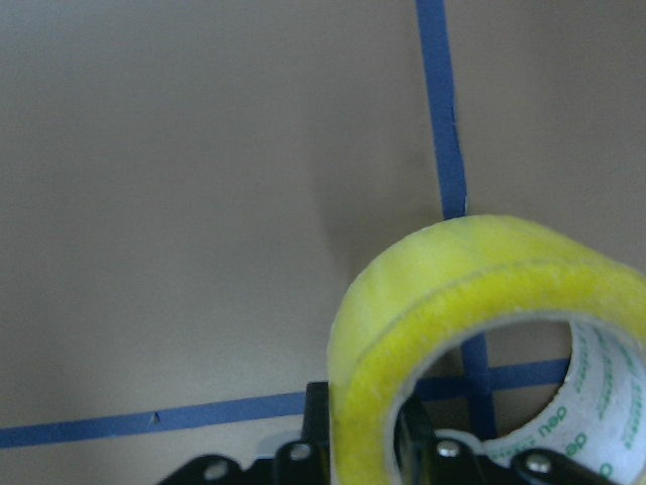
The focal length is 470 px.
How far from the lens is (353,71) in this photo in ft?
0.573

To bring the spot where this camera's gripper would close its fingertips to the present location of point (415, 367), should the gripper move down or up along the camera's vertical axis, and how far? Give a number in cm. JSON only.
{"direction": "up", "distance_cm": 2.5}

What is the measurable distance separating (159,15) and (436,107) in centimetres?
11.1

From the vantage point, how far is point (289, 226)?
0.186m

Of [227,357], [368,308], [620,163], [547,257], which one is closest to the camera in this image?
[547,257]

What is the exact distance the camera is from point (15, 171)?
19.2cm

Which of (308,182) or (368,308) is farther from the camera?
(308,182)

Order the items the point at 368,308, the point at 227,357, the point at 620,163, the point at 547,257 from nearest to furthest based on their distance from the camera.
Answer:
1. the point at 547,257
2. the point at 368,308
3. the point at 620,163
4. the point at 227,357

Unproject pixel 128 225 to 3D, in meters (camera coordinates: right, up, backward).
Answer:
(-0.082, 0.006, -0.191)

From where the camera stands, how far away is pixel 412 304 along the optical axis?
13.0cm

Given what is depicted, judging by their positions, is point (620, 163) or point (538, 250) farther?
point (620, 163)

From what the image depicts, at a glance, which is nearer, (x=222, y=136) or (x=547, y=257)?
(x=547, y=257)

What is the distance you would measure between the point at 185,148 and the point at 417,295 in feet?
0.361

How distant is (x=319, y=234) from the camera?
0.608 ft

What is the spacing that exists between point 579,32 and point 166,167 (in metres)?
0.163

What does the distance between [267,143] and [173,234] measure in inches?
2.13

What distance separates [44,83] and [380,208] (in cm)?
14.2

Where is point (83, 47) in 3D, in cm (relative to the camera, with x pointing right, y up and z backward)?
(-9.6, 7.5, -18.2)

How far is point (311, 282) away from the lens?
189 millimetres

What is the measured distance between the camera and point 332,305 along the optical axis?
0.621 feet

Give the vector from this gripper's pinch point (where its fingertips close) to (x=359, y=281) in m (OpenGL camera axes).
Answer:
(0.001, 0.044, -0.018)

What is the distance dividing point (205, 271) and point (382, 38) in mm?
114

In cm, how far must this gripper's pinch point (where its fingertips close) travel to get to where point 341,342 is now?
2.5

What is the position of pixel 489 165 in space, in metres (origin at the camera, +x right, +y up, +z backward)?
(0.060, 0.028, -0.176)

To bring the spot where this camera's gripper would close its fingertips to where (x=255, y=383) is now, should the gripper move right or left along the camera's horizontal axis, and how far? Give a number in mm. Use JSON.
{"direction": "left", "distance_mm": 42}

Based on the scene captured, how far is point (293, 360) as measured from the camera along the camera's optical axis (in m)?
0.194

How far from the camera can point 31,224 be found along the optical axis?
0.639ft
